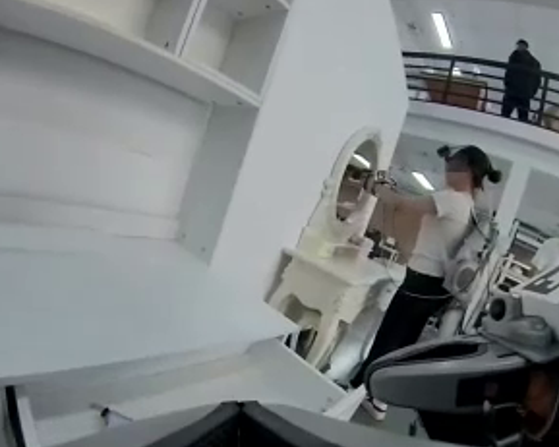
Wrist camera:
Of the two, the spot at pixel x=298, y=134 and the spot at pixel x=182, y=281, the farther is the spot at pixel x=298, y=134.
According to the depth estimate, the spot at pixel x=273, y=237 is 1.502 meters from the camera.
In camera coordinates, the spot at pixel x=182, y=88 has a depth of 0.839 meters.
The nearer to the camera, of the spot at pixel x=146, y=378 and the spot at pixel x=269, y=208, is the spot at pixel x=146, y=378.
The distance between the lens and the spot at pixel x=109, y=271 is 0.586 meters.
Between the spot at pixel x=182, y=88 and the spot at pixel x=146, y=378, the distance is 0.808 meters.
